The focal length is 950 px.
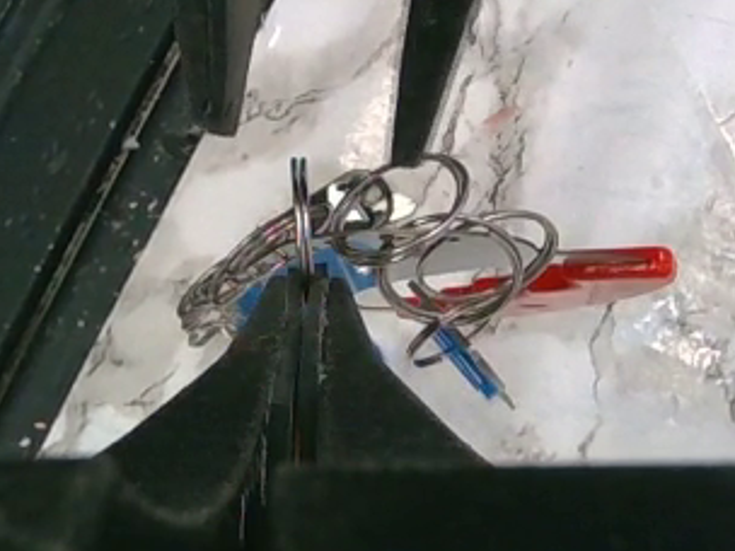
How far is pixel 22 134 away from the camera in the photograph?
1.105 ft

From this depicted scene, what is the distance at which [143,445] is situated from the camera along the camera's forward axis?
0.283 feet

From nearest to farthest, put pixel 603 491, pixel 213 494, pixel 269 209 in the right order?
1. pixel 603 491
2. pixel 213 494
3. pixel 269 209

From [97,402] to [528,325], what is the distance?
14.3 centimetres

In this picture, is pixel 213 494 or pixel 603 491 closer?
pixel 603 491

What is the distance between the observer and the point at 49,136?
0.335m

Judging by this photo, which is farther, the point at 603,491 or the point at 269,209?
the point at 269,209

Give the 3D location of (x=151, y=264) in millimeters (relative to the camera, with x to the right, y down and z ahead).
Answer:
(-73, -4, 321)

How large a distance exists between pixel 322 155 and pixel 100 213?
0.272ft

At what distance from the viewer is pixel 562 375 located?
297 millimetres

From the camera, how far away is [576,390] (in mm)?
296

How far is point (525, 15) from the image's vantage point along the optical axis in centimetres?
31.4

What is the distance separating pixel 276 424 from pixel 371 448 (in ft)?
0.038

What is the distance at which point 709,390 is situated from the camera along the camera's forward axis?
0.951 feet

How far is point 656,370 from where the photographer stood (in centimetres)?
29.3

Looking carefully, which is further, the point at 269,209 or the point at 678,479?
the point at 269,209

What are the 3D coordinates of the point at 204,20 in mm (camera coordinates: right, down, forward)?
(-21, -32, 117)

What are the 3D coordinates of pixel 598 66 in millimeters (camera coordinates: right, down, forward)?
(76, -69, 308)

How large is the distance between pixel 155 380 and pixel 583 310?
5.49 inches

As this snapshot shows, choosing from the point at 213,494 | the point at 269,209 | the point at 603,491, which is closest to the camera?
the point at 603,491

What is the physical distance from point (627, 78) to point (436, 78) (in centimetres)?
20.5

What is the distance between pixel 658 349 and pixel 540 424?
43 mm

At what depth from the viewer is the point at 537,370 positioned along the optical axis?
0.979 feet
